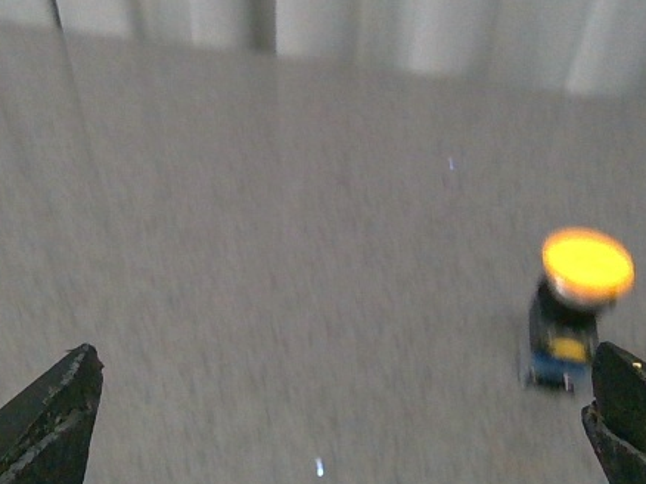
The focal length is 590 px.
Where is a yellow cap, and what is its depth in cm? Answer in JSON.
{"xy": [587, 264], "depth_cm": 25.6}
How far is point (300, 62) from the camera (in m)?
0.66
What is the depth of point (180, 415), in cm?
28.0
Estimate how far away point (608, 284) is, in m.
0.25
